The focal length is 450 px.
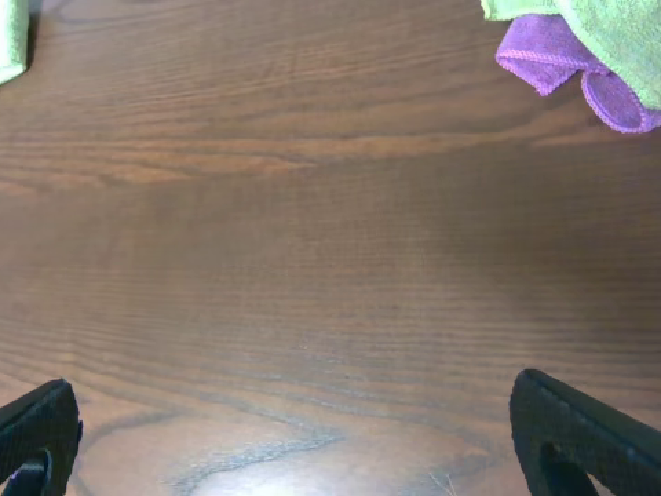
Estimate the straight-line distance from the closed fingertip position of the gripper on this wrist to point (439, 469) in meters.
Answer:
0.182

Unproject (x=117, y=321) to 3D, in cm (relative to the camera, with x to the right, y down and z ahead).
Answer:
(-16.5, 5.7, 33.0)

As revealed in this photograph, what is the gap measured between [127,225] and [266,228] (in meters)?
0.130

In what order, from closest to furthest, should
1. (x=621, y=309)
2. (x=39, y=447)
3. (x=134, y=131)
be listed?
(x=39, y=447) → (x=621, y=309) → (x=134, y=131)

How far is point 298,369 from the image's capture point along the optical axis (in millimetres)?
280

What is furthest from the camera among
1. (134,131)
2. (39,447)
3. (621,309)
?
(134,131)

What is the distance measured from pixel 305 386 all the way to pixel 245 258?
99mm

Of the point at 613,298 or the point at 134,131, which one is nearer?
the point at 613,298

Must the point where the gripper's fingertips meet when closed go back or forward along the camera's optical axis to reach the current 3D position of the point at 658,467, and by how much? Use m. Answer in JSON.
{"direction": "back", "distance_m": 0.031}

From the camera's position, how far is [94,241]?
1.192ft

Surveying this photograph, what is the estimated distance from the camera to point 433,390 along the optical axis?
0.256 metres

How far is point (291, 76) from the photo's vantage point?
362 mm

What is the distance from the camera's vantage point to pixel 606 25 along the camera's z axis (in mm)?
254

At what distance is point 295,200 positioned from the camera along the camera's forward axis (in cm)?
32.2

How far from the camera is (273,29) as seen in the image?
384 millimetres

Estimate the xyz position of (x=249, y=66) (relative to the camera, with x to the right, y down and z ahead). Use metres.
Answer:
(-0.070, -0.156, 0.379)

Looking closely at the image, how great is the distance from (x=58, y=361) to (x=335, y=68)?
1.048 ft

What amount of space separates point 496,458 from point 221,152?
28.1 cm

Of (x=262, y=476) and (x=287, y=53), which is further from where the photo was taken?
(x=287, y=53)

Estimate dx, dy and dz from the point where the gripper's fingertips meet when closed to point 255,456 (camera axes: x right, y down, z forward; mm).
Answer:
(-36, 93, 175)

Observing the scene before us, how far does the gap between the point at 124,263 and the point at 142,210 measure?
4.8 cm

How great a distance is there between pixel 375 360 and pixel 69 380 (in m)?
0.236

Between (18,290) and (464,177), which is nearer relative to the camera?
(464,177)

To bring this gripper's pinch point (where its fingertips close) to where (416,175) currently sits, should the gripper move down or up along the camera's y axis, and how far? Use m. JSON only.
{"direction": "up", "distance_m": 0.082}

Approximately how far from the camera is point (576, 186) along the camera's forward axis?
27.2cm

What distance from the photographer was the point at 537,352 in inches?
9.81

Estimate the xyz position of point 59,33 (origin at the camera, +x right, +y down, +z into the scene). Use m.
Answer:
(-0.316, -0.251, 0.486)
